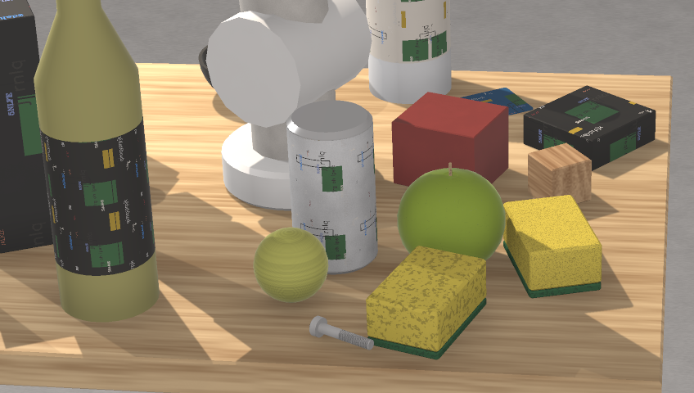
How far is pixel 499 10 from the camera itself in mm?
3724

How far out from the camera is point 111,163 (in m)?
1.506

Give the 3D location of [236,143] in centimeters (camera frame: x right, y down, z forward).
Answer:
(-9.2, -4.4, 174.8)

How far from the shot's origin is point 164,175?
1.779 metres

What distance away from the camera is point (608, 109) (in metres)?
1.793

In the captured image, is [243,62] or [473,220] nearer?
[473,220]

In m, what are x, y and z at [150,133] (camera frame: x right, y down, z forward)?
(-0.175, -0.056, 1.854)

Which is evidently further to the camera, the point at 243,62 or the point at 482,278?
the point at 243,62

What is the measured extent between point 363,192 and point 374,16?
321 millimetres

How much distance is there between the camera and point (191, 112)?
6.204ft

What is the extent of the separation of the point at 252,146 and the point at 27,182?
0.201 meters

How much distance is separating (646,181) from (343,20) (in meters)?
0.287

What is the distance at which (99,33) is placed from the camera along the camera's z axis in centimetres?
148.0

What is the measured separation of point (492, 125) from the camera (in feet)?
5.628

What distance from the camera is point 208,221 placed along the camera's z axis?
5.580 ft

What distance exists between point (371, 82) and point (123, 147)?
1.462ft

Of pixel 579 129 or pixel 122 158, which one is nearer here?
pixel 122 158
